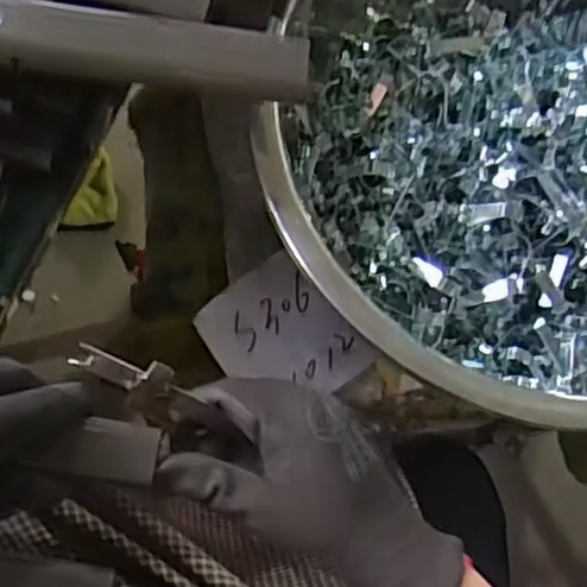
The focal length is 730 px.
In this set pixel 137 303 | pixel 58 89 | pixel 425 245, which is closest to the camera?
pixel 58 89

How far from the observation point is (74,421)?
1.063ft

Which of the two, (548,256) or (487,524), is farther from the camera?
(487,524)

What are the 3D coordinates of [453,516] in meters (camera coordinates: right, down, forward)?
(0.139, 0.193, 0.616)

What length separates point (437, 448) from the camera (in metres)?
0.646

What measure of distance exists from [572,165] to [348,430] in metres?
0.237

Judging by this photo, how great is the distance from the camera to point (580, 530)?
46.79 inches

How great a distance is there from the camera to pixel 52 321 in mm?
1103

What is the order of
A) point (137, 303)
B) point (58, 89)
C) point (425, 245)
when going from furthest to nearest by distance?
point (137, 303)
point (425, 245)
point (58, 89)

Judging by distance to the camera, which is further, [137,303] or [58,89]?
[137,303]

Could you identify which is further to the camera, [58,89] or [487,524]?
[487,524]

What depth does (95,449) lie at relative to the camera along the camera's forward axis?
12.77 inches

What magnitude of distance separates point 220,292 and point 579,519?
93.9 cm

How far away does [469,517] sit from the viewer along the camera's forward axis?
61.3cm

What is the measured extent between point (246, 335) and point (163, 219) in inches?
4.19

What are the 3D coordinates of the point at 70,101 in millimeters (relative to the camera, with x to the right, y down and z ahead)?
(-111, -92, 383)

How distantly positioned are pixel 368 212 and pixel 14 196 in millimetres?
218

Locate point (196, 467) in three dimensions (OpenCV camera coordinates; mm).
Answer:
(-45, 80, 326)

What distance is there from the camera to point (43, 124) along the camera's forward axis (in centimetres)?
37.5

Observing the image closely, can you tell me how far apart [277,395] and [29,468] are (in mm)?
119

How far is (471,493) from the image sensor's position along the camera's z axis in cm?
62.3

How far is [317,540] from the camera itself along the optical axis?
1.063ft

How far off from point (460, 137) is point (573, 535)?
0.934 m
